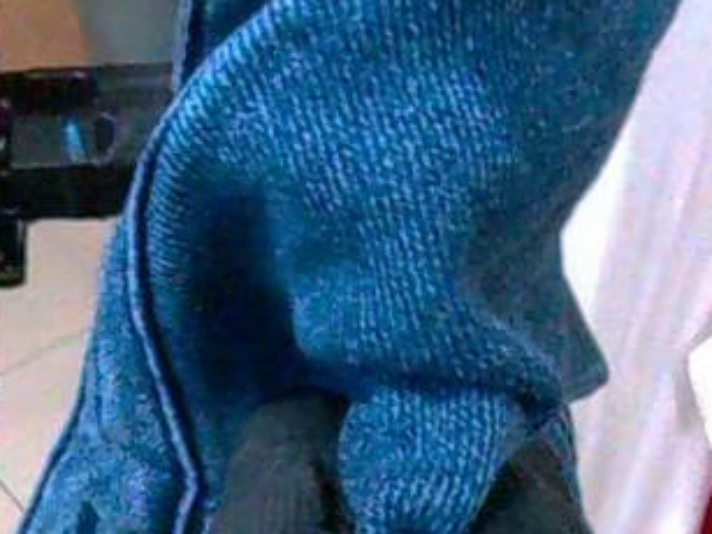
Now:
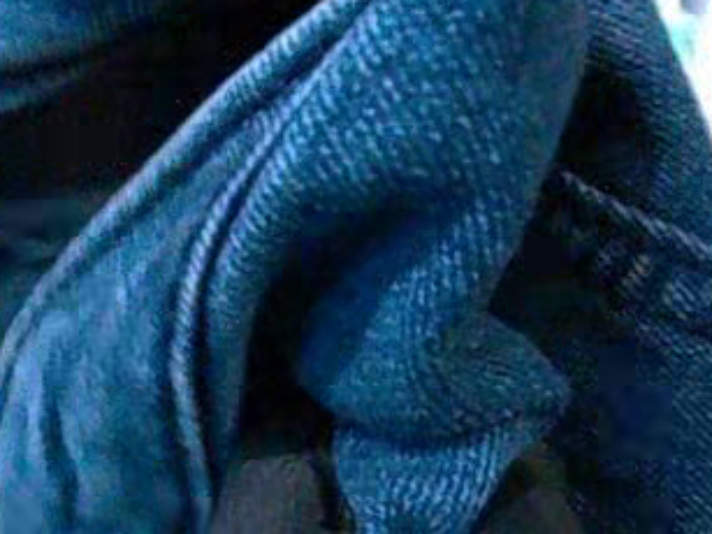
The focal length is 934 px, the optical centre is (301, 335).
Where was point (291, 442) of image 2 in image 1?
on the gripper
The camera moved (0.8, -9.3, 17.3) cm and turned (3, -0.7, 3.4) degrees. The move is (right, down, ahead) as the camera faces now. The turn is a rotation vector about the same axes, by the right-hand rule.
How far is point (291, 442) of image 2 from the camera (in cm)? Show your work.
Same point in image 1: it moves with the camera, so can't triangulate
Depth ≈ 7.7 cm
